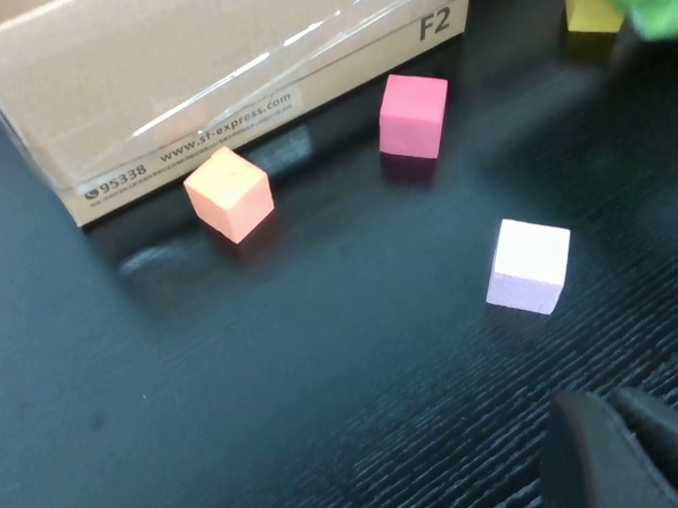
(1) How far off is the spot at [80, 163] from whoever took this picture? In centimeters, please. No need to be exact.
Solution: ~40 cm.
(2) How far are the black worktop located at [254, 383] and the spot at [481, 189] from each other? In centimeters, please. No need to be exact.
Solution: ~19 cm.
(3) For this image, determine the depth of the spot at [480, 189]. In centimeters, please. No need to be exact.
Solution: ~44 cm.
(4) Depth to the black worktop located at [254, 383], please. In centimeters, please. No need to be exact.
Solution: ~38 cm.
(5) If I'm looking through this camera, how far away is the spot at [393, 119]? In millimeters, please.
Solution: ~438 mm.
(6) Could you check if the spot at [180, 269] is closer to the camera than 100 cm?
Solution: Yep.
